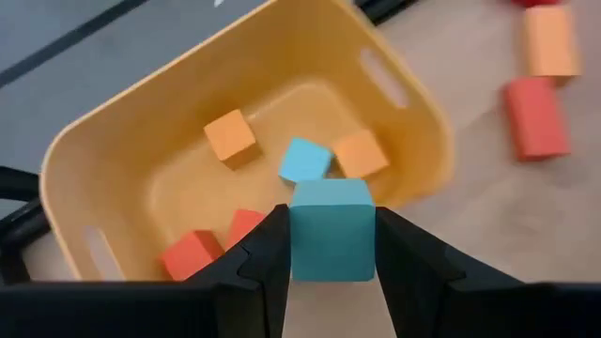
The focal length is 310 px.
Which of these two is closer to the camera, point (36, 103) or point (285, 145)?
point (285, 145)

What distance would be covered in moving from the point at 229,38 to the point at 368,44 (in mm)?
83

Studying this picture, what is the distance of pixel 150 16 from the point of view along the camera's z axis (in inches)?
49.94

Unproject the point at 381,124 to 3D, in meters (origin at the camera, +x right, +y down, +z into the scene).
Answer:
(0.056, -0.034, 0.216)

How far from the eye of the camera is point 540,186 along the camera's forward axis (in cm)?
22.3

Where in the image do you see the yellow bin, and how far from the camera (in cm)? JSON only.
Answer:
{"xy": [112, 141], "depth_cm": 19.7}

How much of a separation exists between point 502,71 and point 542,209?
11.2 cm

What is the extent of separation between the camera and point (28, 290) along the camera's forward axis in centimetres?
3.5

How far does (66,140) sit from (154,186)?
0.249 ft

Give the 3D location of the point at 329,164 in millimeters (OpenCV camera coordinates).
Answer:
(18, -5, 208)

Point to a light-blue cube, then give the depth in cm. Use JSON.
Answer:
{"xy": [331, 230], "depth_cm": 10.3}

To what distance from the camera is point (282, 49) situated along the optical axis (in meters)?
0.212

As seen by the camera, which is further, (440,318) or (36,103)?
(36,103)

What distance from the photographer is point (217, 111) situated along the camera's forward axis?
230 mm

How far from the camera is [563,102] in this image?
0.773ft

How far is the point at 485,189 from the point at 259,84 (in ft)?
0.614

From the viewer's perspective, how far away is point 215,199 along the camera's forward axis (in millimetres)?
238

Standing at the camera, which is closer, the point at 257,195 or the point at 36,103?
the point at 257,195

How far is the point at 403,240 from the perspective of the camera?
3.06 inches
